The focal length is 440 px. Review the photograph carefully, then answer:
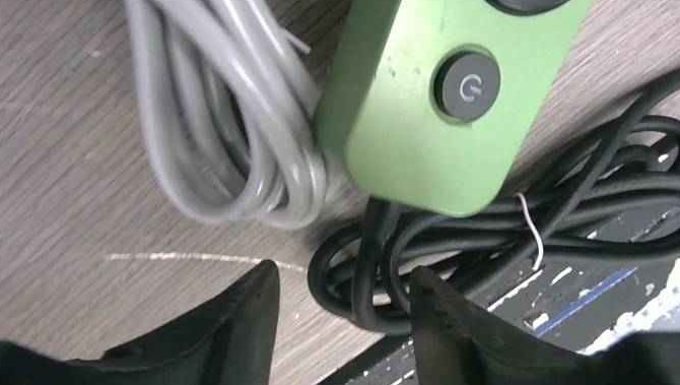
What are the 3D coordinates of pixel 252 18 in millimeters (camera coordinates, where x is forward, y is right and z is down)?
(103, -20, -40)

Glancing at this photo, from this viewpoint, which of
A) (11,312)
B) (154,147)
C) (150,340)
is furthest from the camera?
(11,312)

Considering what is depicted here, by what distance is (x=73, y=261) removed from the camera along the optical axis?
16.0 centimetres

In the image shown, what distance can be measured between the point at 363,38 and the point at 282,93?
0.025m

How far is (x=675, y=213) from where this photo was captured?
0.226 metres

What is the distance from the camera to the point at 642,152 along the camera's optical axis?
0.189 m

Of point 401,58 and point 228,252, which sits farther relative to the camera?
point 228,252

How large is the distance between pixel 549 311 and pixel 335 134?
0.657 feet

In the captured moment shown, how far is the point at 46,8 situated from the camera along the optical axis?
0.121m

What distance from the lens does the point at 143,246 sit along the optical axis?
0.163m

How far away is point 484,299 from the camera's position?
8.87 inches

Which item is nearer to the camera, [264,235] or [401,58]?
[401,58]

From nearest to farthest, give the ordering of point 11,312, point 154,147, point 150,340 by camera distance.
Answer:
point 150,340, point 154,147, point 11,312

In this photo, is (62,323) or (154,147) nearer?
(154,147)

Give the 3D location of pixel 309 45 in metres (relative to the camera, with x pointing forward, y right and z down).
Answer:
(0.141, -0.010, -0.046)

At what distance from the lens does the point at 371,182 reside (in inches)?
4.01

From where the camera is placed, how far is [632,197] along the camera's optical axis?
6.78 inches

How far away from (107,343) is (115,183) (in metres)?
0.078

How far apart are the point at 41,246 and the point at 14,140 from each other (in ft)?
0.131

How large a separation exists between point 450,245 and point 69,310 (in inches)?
5.92

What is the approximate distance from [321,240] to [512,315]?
126 mm

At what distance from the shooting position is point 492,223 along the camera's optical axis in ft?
0.556

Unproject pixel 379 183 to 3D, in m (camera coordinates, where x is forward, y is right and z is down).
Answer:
(0.102, 0.009, -0.002)
